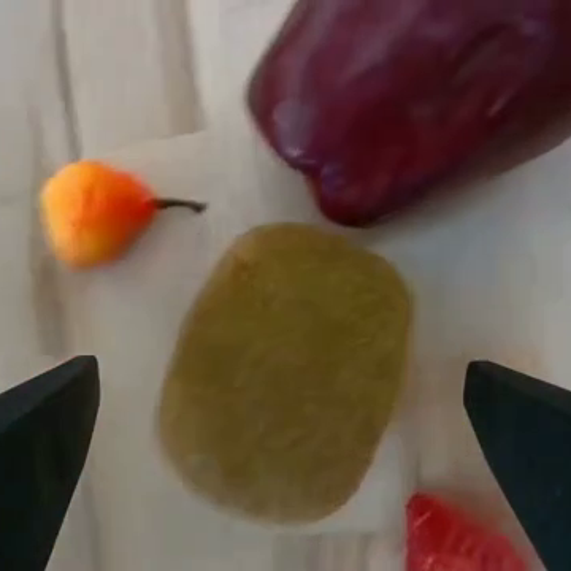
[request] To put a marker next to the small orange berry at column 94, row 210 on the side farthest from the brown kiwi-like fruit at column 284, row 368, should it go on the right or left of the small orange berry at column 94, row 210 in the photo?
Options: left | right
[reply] left
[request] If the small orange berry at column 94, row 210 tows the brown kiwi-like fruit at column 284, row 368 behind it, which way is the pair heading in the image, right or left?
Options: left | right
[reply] left
